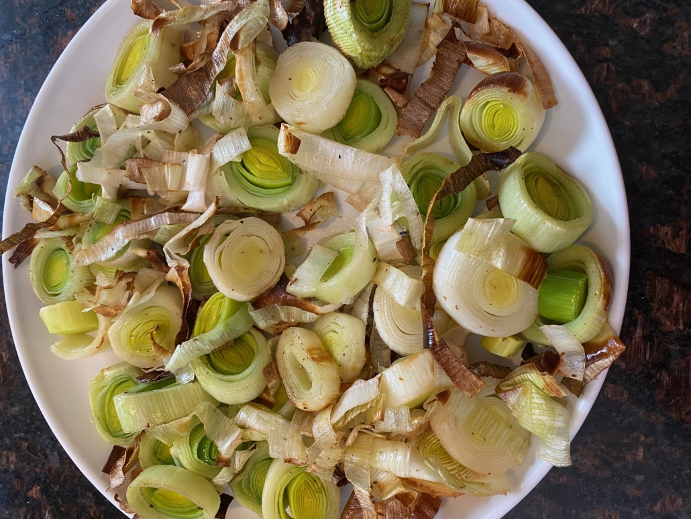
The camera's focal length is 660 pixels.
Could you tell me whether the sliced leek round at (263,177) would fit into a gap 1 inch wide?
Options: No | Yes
No

